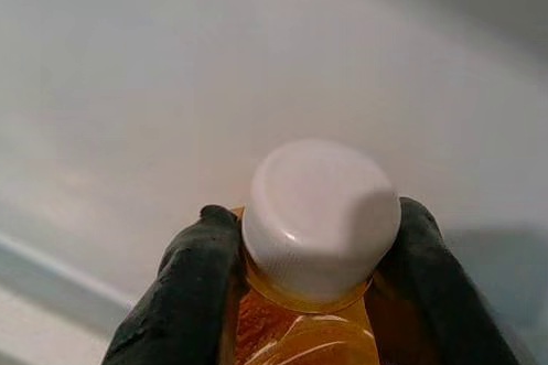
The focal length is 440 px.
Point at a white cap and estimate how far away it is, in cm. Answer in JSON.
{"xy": [323, 208], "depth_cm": 7.7}
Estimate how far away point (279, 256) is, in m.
0.077
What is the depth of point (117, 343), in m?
0.062
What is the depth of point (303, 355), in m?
0.107
